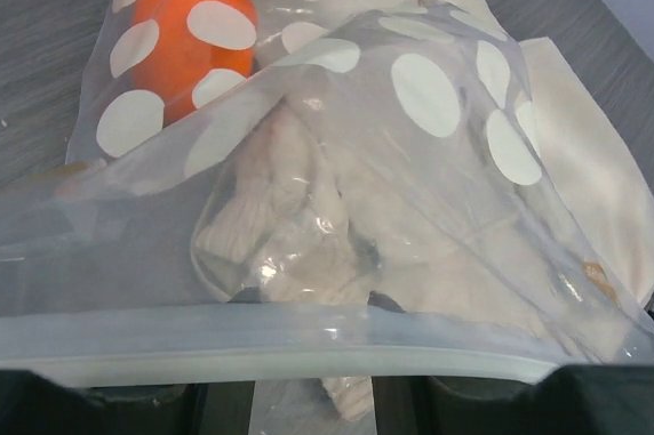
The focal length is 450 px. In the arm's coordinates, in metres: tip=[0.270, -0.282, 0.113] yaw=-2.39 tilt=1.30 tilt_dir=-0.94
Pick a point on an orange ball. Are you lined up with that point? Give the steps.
Orange ball: pixel (206, 18)
Spot straight below the gripper: (243, 347)
Gap right in the image ≈ -0.046 m
Gap up in the image ≈ 0.115 m
Image right, in the arm's axes = (cos(yaw), sin(yaw)) = (cos(-2.39), sin(-2.39)) = (-0.731, -0.683)
Image up, in the arm's axes = (-sin(yaw), cos(yaw)) = (0.683, -0.731)
Move = gap right · image right + gap up · image up = -0.046 · (-0.731, -0.683) + 0.115 · (0.683, -0.731) = (0.112, -0.053) m
Target = tip + move = (0.270, -0.282) + (0.112, -0.053) = (0.382, -0.335) m
Distance to move = √(0.112² + (-0.053)²) = 0.124 m
Lined up (within 0.02 m)? 0.124 ≥ 0.02, so no
